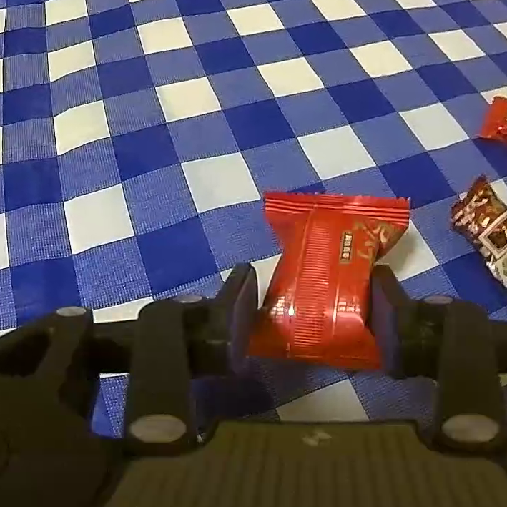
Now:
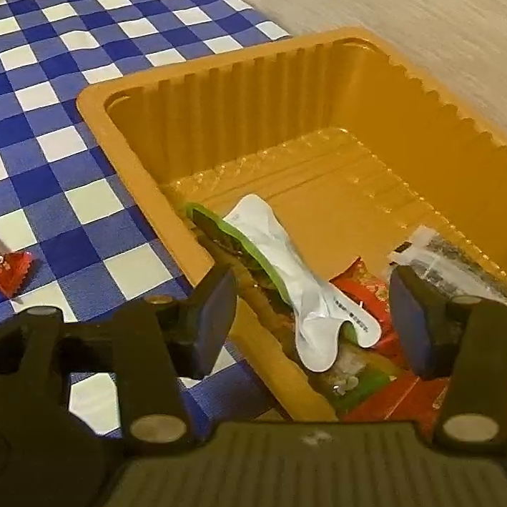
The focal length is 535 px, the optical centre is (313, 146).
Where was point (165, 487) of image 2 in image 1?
on the gripper
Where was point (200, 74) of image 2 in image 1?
out of view
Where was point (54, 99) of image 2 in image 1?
out of view
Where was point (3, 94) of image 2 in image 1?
out of view
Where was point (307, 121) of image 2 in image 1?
out of view
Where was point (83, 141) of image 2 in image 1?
out of view
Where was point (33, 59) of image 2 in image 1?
out of view
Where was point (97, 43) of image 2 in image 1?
out of view
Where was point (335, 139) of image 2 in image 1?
out of view
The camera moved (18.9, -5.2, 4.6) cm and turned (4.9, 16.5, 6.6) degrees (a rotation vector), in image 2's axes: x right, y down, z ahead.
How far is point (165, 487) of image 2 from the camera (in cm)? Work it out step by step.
In image 1: it moves with the camera, so can't triangulate
Depth ≈ 4.9 cm
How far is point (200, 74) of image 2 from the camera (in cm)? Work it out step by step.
In image 1: out of view, so can't triangulate
Depth ≈ 29.3 cm
